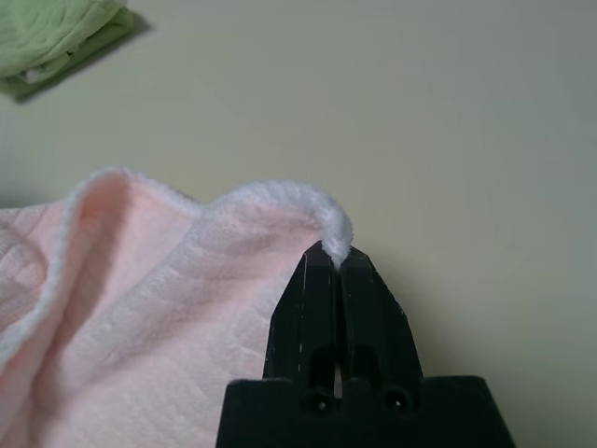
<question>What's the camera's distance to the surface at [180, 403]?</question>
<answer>about 6.5in</answer>
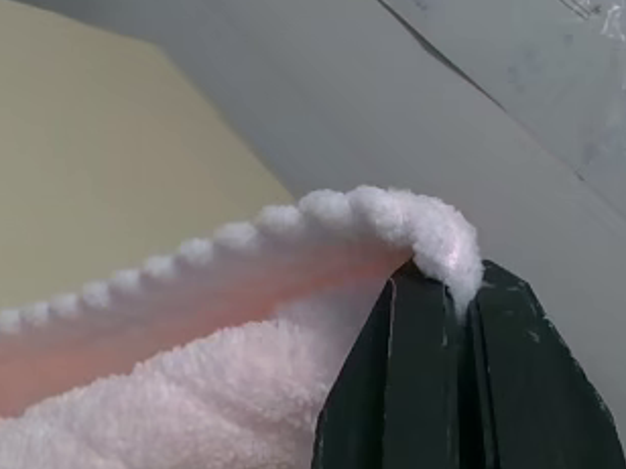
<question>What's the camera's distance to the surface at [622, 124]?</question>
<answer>about 49.6in</answer>
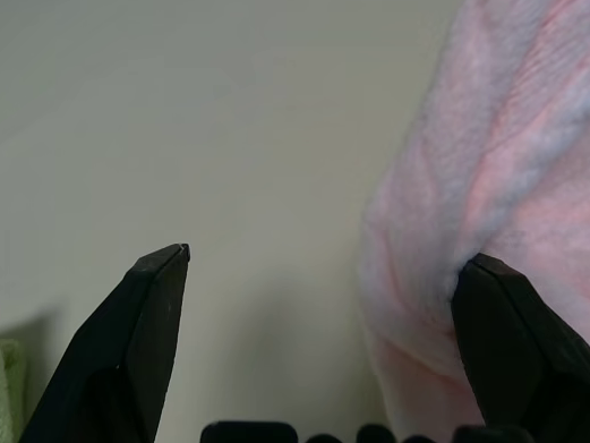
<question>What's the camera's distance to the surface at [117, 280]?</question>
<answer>about 8.6in</answer>
